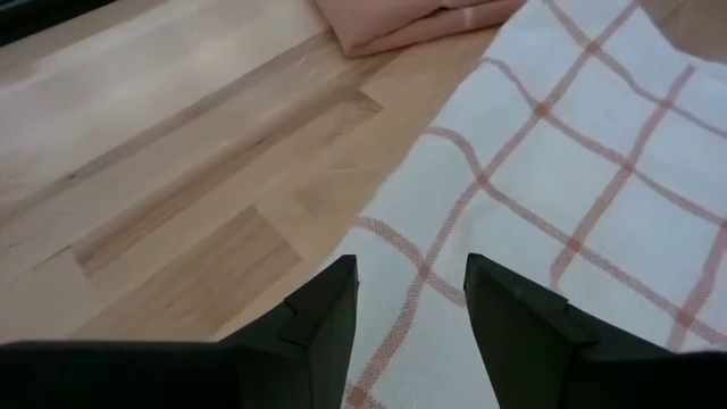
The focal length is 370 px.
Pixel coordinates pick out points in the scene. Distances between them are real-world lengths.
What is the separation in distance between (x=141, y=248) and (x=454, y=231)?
0.159 metres

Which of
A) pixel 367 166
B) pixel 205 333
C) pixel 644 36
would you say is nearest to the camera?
pixel 205 333

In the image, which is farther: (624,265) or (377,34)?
(377,34)

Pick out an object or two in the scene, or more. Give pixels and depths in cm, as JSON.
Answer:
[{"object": "towel", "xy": [568, 170], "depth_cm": 21.3}]

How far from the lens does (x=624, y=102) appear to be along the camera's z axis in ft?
0.793

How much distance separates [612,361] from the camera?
4.8 cm

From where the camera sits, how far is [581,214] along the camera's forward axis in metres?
0.198

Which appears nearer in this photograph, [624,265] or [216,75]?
[624,265]

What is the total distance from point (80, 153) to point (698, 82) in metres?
0.403

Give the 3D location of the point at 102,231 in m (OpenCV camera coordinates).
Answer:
(-0.135, 0.012, 0.187)

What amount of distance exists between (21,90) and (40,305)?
156 millimetres

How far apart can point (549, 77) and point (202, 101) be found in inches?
9.13

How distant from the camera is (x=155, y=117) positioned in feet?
0.742

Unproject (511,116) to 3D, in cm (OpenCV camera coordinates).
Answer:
(9.2, -5.8, 23.3)

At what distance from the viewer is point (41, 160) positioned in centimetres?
20.8

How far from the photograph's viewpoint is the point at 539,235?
0.191 metres

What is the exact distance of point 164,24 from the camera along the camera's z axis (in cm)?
27.3

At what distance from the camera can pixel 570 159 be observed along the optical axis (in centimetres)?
21.6
